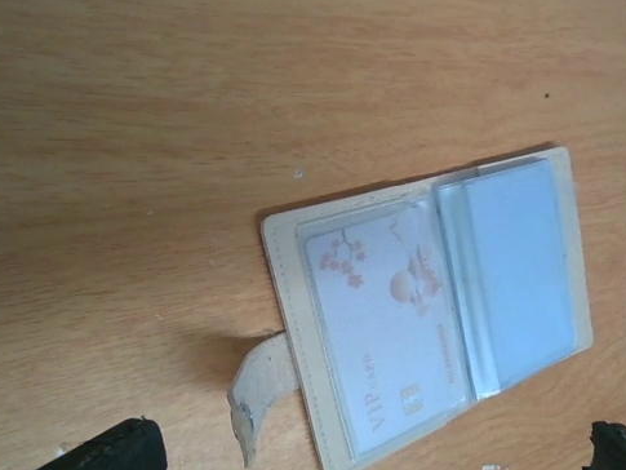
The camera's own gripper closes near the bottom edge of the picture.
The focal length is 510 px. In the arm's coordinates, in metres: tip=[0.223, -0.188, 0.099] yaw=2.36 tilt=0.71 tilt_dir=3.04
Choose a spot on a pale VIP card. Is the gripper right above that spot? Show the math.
Pale VIP card: at (378, 274)
Going straight down, the gripper lands at: (243, 371)
Offset right in the image ≈ 0.057 m
Offset up in the image ≈ 0.029 m
Image right, in the arm's axes = (cos(yaw), sin(yaw)) = (cos(2.36), sin(2.36)) = (-0.710, 0.704)
Image up, in the arm's axes = (-sin(yaw), cos(yaw)) = (-0.704, -0.710)
Move = offset right × image right + offset up × image up = 0.057 × (-0.710, 0.704) + 0.029 × (-0.704, -0.710) = (-0.061, 0.020) m
Goal = tip + move = (0.223, -0.188) + (-0.061, 0.020) = (0.162, -0.168) m
Distance to move = √((-0.061)² + 0.020²) = 0.064 m
Lined up (within 0.02 m)? 0.064 ≥ 0.02, so no
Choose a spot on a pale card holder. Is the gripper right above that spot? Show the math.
Pale card holder: at (430, 293)
Going straight down, the gripper lands at: (243, 371)
Offset right in the image ≈ 0.081 m
Offset up in the image ≈ 0.022 m
Image right, in the arm's axes = (cos(yaw), sin(yaw)) = (cos(2.36), sin(2.36)) = (-0.710, 0.704)
Image up, in the arm's axes = (-sin(yaw), cos(yaw)) = (-0.704, -0.710)
Move = offset right × image right + offset up × image up = 0.081 × (-0.710, 0.704) + 0.022 × (-0.704, -0.710) = (-0.073, 0.041) m
Goal = tip + move = (0.223, -0.188) + (-0.073, 0.041) = (0.150, -0.147) m
Distance to move = √((-0.073)² + 0.041²) = 0.084 m
Lined up (within 0.02 m)? 0.084 ≥ 0.02, so no
